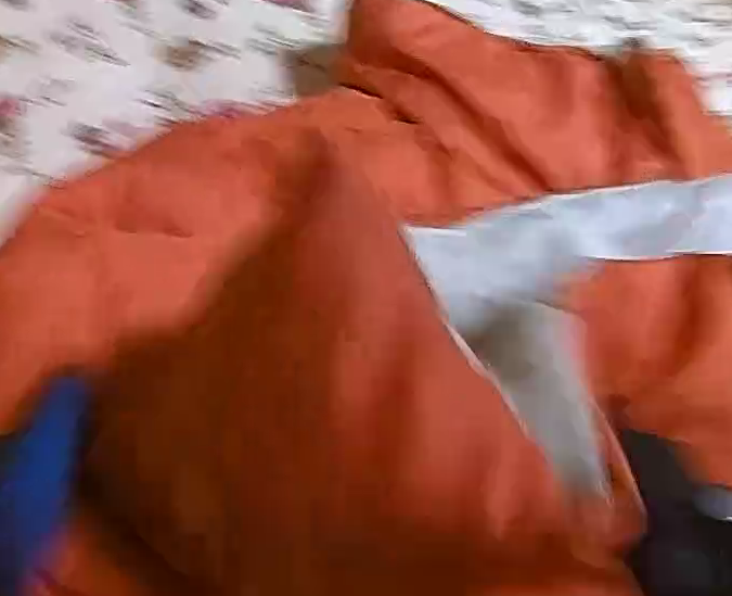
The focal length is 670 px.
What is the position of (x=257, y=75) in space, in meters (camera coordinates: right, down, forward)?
(-0.054, -0.110, 0.319)

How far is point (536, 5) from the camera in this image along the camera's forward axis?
472 millimetres

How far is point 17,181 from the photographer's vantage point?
0.233 meters

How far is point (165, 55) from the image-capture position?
31.0 centimetres

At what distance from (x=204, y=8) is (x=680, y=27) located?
1.497ft

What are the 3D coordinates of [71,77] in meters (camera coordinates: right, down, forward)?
(-0.138, -0.100, 0.279)

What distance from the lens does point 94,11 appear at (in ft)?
1.032

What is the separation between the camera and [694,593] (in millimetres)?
69

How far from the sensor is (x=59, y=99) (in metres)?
0.268

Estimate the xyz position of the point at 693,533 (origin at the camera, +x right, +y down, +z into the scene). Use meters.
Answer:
(0.043, 0.032, 0.077)

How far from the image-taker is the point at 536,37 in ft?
1.435

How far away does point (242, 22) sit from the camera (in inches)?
13.58

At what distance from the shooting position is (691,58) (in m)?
0.511
